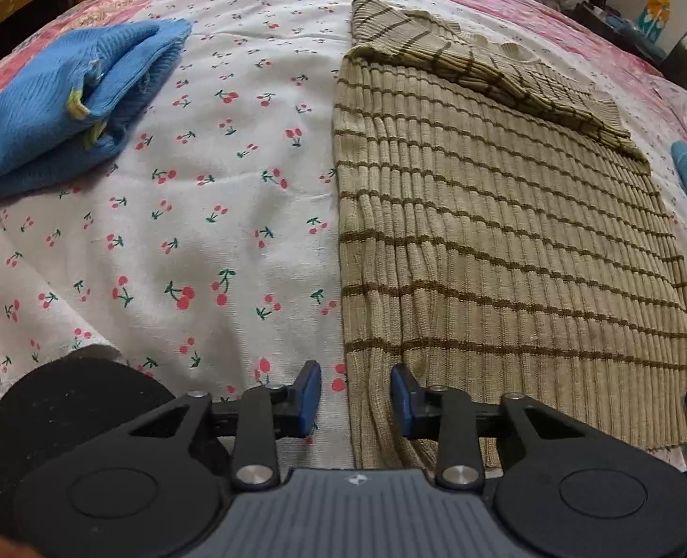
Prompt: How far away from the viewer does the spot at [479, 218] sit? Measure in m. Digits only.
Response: 0.211

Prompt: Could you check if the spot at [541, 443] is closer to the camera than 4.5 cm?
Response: no

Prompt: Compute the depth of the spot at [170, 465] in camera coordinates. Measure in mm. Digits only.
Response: 57

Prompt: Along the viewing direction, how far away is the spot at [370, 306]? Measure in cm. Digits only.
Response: 17.1

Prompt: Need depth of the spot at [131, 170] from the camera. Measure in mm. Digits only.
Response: 198

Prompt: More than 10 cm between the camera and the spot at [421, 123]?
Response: yes

